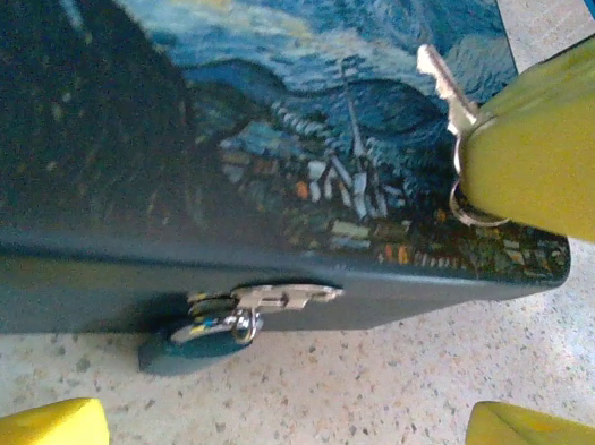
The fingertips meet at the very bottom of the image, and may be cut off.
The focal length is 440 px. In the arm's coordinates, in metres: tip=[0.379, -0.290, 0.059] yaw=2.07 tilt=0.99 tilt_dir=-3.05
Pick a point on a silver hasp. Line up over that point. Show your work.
Silver hasp: at (286, 296)
Going straight down, the gripper lands at: (205, 430)
Gap right in the picture ≈ -0.011 m (measured parallel to the ground, though from here the point appears right of the landing spot)
Gap up in the picture ≈ 0.021 m
Picture right, in the arm's axes = (cos(yaw), sin(yaw)) = (cos(2.07), sin(2.07)) = (-0.479, 0.878)
Picture up, in the arm's axes = (-sin(yaw), cos(yaw)) = (-0.878, -0.479)
Move = gap right × picture right + gap up × picture up = -0.011 × (-0.479, 0.878) + 0.021 × (-0.878, -0.479) = (-0.013, -0.020) m
New position = tip + move = (0.379, -0.290) + (-0.013, -0.020) = (0.366, -0.310) m
Length of the move = √((-0.013)² + (-0.020)²) = 0.024 m
Lined up before the move (within 0.02 m)? 0.024 ≥ 0.02, so no
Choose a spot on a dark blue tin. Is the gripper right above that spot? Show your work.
Dark blue tin: at (54, 139)
Going straight down, the gripper lands at: (205, 430)
Gap right in the picture ≈ -0.053 m
Gap up in the picture ≈ 0.032 m
Picture right, in the arm's axes = (cos(yaw), sin(yaw)) = (cos(2.07), sin(2.07)) = (-0.479, 0.878)
Picture up, in the arm's axes = (-sin(yaw), cos(yaw)) = (-0.878, -0.479)
Move = gap right × picture right + gap up × picture up = -0.053 × (-0.479, 0.878) + 0.032 × (-0.878, -0.479) = (-0.003, -0.062) m
New position = tip + move = (0.379, -0.290) + (-0.003, -0.062) = (0.376, -0.352) m
Length of the move = √((-0.003)² + (-0.062)²) = 0.062 m
Lined up (within 0.02 m)? 0.062 ≥ 0.02, so no
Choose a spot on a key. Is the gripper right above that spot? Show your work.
Key: at (440, 84)
Going straight down, the gripper lands at: (205, 430)
Gap right in the picture ≈ 0.005 m
Gap up in the picture ≈ 0.058 m
Picture right, in the arm's axes = (cos(yaw), sin(yaw)) = (cos(2.07), sin(2.07)) = (-0.479, 0.878)
Picture up, in the arm's axes = (-sin(yaw), cos(yaw)) = (-0.878, -0.479)
Move = gap right × picture right + gap up × picture up = 0.005 × (-0.479, 0.878) + 0.058 × (-0.878, -0.479) = (-0.053, -0.023) m
New position = tip + move = (0.379, -0.290) + (-0.053, -0.023) = (0.326, -0.313) m
Length of the move = √((-0.053)² + (-0.023)²) = 0.058 m
Lined up (within 0.02 m)? 0.058 ≥ 0.02, so no
